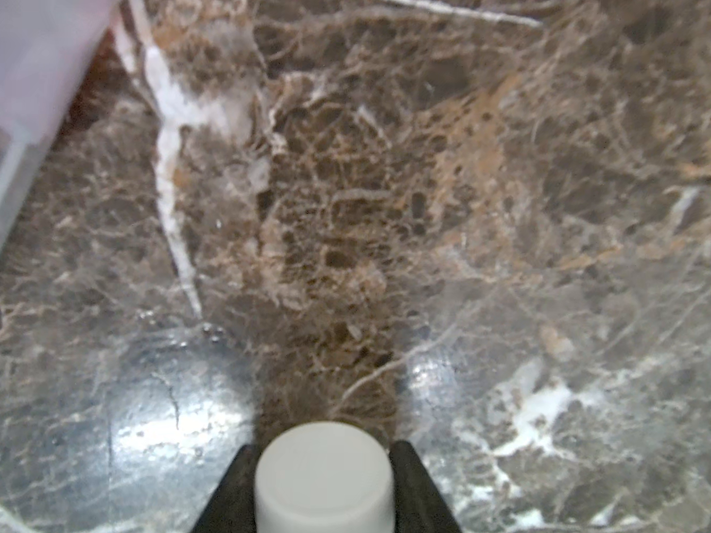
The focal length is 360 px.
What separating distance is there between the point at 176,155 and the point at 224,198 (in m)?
0.014

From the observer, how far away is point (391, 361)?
9.7cm

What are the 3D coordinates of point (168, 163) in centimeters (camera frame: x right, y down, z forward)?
(-4.4, -2.2, 7.9)

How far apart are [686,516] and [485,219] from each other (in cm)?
11.2

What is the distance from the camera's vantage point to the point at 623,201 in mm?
93

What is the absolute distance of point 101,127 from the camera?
0.248 feet

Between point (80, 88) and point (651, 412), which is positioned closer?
point (80, 88)

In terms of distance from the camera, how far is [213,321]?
0.292 ft

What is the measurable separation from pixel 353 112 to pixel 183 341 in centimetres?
6.8

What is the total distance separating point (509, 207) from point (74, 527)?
0.484ft

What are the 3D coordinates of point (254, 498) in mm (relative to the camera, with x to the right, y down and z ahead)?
(-23, 49, 79)

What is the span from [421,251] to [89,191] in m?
0.081

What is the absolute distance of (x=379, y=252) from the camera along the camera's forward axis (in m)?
0.089

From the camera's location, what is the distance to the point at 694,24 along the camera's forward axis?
8.5 centimetres

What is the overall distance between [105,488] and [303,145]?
10.5 centimetres

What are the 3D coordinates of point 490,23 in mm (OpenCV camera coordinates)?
(29, -50, 80)

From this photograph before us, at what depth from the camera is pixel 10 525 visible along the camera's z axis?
9.7 cm

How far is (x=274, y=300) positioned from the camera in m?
0.089

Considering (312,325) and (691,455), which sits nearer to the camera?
(312,325)

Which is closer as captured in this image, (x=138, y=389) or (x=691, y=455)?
(x=138, y=389)

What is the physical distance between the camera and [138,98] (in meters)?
0.075
